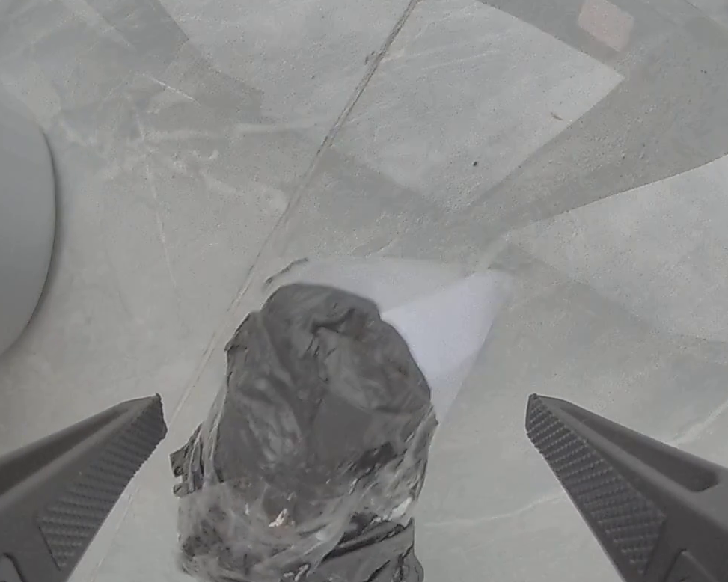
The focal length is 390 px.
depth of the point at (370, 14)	0.175 metres
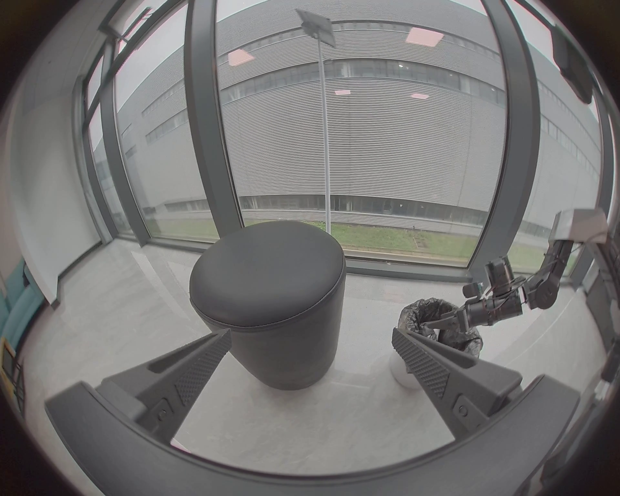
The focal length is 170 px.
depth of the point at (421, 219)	0.718 metres
